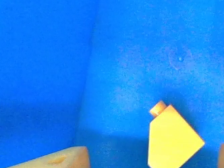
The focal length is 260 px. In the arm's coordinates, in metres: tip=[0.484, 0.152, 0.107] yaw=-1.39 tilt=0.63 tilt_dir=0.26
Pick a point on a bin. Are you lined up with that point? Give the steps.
Bin: pixel (36, 31)
Where the gripper would land if lowered vertically: (159, 140)
Offset right in the picture ≈ -0.050 m
Offset up in the picture ≈ 0.050 m
Picture right, in the arm's axes = (cos(yaw), sin(yaw)) = (cos(-1.39), sin(-1.39)) = (0.180, -0.984)
Picture up, in the arm's axes = (-sin(yaw), cos(yaw)) = (0.984, 0.180)
Move = offset right * picture right + offset up * picture up = -0.050 * (0.180, -0.984) + 0.050 * (0.984, 0.180) = (0.040, 0.058) m
New position = tip + move = (0.484, 0.152) + (0.040, 0.058) = (0.524, 0.210) m
Length of the move = sqrt(0.040^2 + 0.058^2) = 0.070 m
Lined up (within 0.02 m)? 0.070 >= 0.02, so no
